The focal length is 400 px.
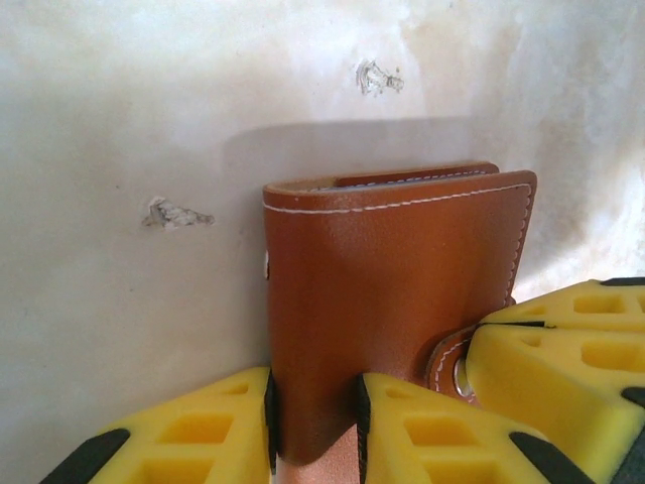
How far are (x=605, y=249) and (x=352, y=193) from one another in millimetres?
175

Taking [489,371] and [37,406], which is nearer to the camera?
[37,406]

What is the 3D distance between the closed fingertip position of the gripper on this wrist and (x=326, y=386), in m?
0.012

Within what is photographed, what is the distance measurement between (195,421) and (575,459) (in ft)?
0.227

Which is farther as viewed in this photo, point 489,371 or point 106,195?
point 489,371

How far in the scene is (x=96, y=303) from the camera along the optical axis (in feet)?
0.227

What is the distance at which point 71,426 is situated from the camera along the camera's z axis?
7.2 cm

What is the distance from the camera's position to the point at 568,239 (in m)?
0.163

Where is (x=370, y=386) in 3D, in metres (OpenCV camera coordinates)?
(0.011, 0.029, 0.080)

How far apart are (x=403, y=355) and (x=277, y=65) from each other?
0.226ft

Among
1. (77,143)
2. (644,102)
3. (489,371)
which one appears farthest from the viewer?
(644,102)

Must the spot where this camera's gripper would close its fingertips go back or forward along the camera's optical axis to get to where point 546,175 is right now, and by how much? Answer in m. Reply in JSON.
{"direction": "forward", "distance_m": 0.047}

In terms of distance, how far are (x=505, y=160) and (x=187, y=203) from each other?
9.9 centimetres

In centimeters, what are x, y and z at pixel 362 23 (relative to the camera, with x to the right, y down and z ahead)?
(1.0, -4.7, 8.3)

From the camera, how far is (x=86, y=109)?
0.200 ft

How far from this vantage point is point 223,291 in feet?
0.270

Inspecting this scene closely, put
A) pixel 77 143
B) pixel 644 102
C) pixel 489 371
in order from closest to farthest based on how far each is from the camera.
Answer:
1. pixel 77 143
2. pixel 489 371
3. pixel 644 102

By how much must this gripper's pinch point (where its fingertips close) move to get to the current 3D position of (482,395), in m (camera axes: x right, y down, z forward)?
(0.039, 0.002, 0.001)

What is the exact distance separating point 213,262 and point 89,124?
3.2 centimetres

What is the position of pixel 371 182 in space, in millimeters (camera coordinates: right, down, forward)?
(13, -15, 94)

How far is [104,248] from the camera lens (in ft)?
0.222

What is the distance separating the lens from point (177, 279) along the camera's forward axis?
0.076 m

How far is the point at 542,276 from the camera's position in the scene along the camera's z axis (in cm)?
15.9

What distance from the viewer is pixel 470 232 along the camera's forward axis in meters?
0.092

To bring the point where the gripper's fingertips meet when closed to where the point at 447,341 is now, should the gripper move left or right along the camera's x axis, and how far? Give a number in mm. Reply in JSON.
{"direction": "right", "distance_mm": 32}

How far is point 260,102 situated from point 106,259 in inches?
1.58

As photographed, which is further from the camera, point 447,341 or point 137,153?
point 447,341
